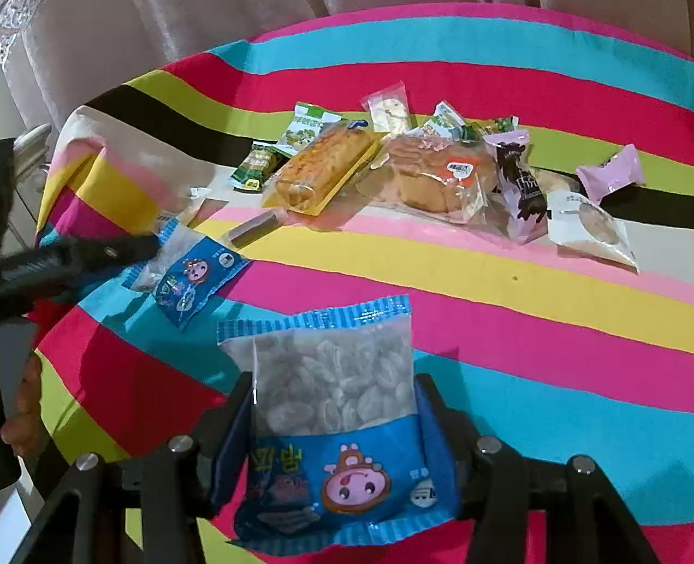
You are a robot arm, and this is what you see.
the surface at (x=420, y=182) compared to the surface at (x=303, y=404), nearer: surface at (x=303, y=404)
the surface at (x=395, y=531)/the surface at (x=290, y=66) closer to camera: surface at (x=395, y=531)
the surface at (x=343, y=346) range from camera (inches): 4.4
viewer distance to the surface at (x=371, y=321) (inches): 4.8
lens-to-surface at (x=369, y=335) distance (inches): 4.6
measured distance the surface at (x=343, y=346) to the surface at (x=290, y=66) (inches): 15.5
